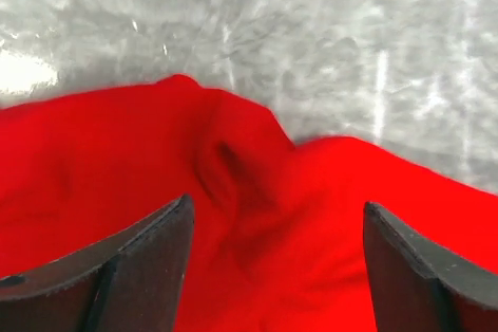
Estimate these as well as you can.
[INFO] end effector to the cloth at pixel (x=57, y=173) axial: 0.05 metres
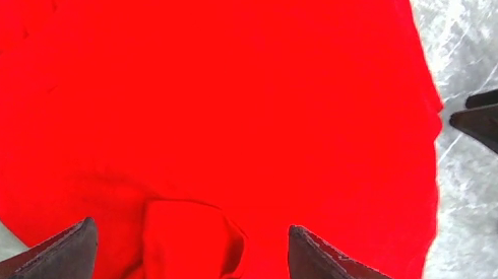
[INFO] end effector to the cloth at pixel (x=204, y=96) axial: 0.15 metres
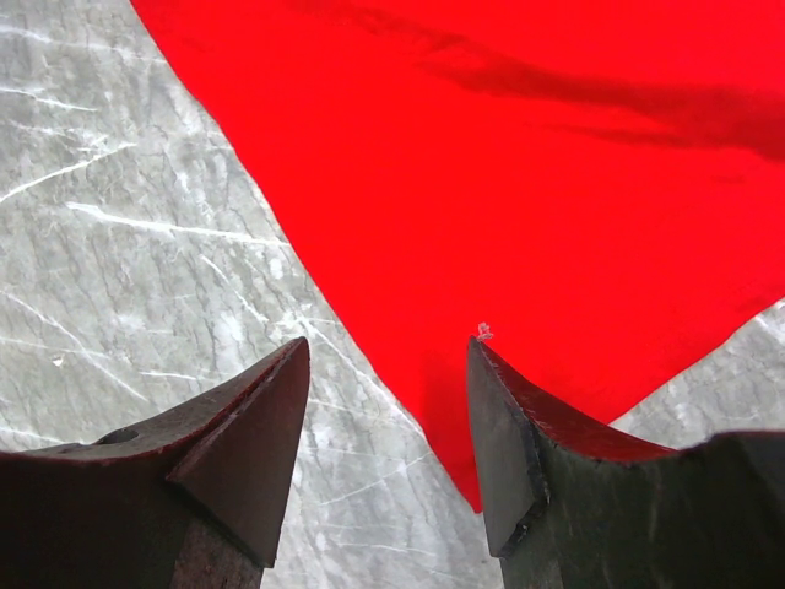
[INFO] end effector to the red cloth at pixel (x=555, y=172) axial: 0.10 metres
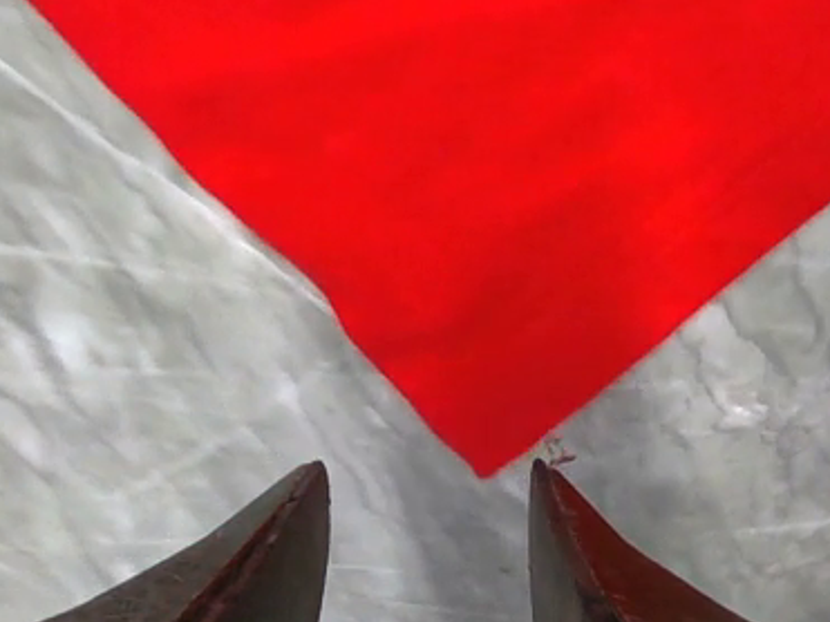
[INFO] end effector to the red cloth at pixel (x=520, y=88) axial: 0.05 metres
